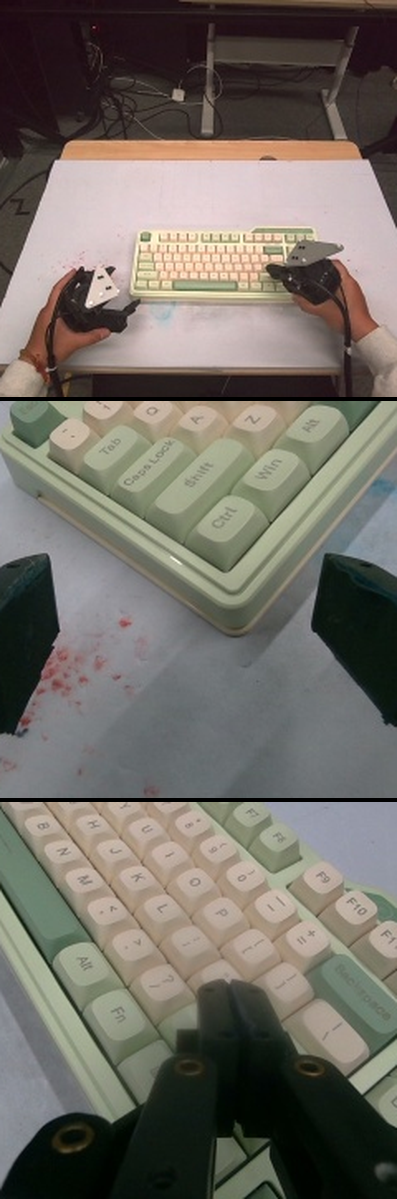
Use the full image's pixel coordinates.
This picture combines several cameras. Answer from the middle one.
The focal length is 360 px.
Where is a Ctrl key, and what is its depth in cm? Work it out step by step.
Location: (227, 530)
Endpoints: (204, 557), (250, 503)
Apparent size = √((250 − 204)² + (557 − 503)²) = 71 px
True size ≈ 2.2 cm
Distance = focal length × true size / apparent size = 360 × 2.2 / 71 = 11.2 cm
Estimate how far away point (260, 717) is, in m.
0.112
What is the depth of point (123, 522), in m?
0.130
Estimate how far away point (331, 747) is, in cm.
10.4
